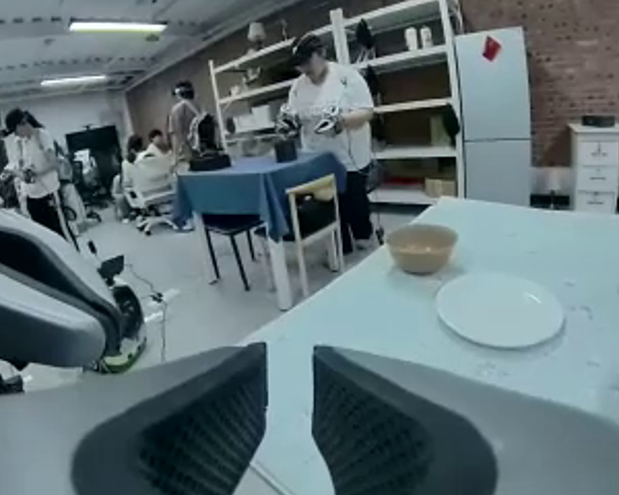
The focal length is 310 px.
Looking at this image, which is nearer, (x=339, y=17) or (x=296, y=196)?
(x=296, y=196)

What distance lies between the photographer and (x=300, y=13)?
123.89 inches

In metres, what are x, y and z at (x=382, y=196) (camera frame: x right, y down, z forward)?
(0.729, -0.490, 3.019)

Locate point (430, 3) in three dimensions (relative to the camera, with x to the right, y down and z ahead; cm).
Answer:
(100.4, -189.2, 192.8)

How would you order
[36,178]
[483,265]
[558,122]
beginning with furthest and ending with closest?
[558,122], [36,178], [483,265]

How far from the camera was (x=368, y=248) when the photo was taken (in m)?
2.358

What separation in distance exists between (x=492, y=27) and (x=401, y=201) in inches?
72.32

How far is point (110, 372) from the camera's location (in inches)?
51.25

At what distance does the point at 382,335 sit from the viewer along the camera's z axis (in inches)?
14.34

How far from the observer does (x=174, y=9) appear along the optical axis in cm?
319.6

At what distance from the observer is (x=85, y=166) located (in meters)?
4.806

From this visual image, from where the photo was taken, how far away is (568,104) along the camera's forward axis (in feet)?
6.860

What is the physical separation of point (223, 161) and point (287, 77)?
190.1cm

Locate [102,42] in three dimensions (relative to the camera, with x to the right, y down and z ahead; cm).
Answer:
(-327.5, -313.2, 360.4)

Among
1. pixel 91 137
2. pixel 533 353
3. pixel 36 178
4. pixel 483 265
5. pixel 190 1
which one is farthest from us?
pixel 91 137

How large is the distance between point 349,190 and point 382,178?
1.413m

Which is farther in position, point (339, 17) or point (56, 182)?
point (339, 17)

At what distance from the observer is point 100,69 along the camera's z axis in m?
4.440

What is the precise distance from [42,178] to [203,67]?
3.544 meters

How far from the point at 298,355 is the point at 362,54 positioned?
3038 mm

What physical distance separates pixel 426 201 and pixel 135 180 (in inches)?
120.56

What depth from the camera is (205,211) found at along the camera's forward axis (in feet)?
5.856

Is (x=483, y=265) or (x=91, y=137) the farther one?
(x=91, y=137)
